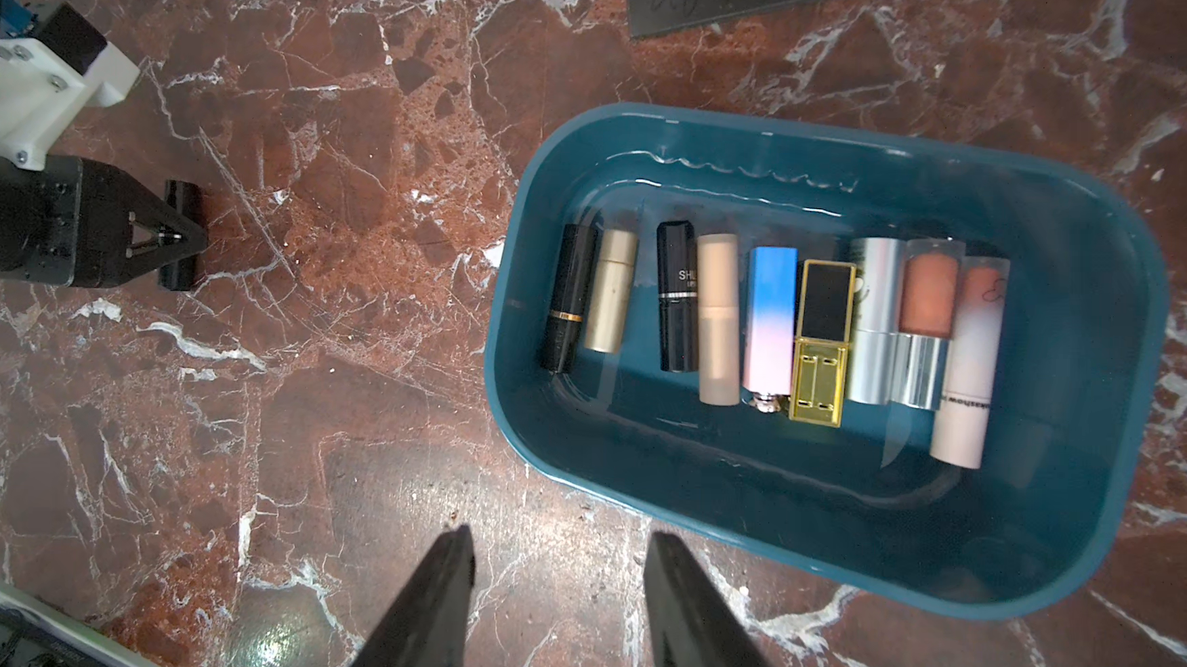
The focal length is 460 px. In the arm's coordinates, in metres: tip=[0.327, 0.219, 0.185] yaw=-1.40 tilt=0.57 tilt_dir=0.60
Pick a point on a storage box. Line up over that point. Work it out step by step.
Storage box: at (1080, 500)
Where the gripper would land: (635, 399)
Gap right in the picture ≈ 0.169 m
Gap up in the picture ≈ -0.017 m
Picture right, in the arm's axes = (cos(yaw), sin(yaw)) = (cos(-1.40), sin(-1.40)) = (0.170, -0.985)
Picture up, in the arm's axes = (-sin(yaw), cos(yaw)) = (0.985, 0.170)
Move = gap right * picture right + gap up * picture up = 0.169 * (0.170, -0.985) + (-0.017) * (0.985, 0.170) = (0.012, -0.169) m
Goal = tip + move = (0.327, 0.219) + (0.012, -0.169) = (0.339, 0.050) m
Length of the move = sqrt(0.012^2 + (-0.169)^2) = 0.169 m
Lined up already (within 0.02 m)? 0.169 >= 0.02, so no
